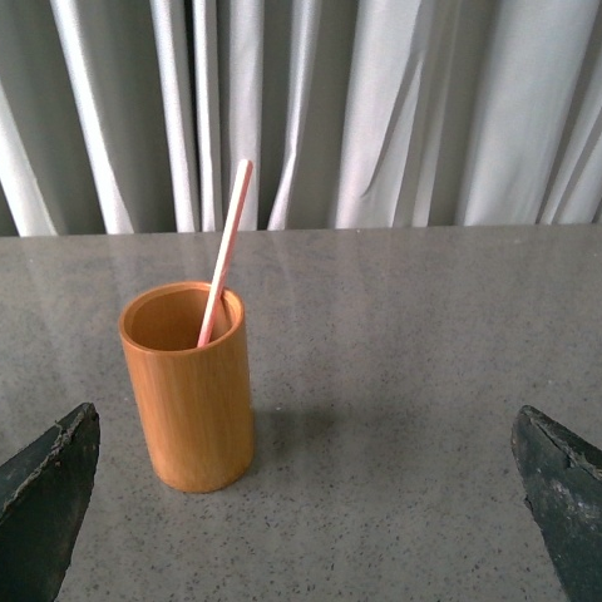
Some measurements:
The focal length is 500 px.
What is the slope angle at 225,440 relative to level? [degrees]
about 90°
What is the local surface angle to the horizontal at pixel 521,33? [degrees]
about 88°
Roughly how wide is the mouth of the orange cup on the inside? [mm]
about 78 mm
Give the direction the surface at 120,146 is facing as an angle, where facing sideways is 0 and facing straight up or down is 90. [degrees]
about 0°
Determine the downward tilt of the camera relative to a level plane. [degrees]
about 34°
